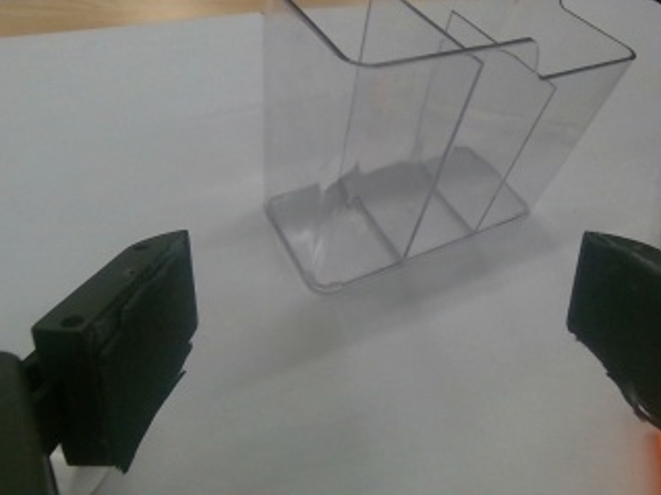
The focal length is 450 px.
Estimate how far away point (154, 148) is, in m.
0.23
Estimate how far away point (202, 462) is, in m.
0.14
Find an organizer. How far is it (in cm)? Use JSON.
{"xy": [438, 96], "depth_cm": 12.5}
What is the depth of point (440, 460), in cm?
15.0
